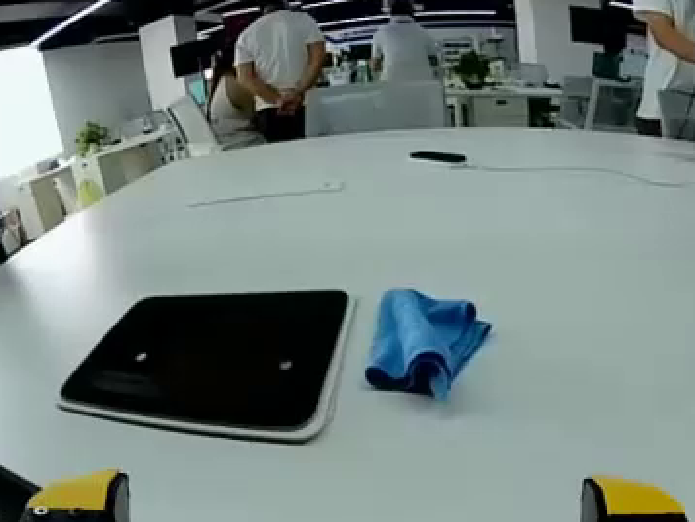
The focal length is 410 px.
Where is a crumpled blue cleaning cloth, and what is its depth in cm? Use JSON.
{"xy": [424, 341], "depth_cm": 23.2}
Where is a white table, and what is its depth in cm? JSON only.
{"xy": [623, 331], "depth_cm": 24.9}
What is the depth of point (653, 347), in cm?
22.8
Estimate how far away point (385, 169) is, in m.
0.731
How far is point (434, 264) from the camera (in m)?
0.382
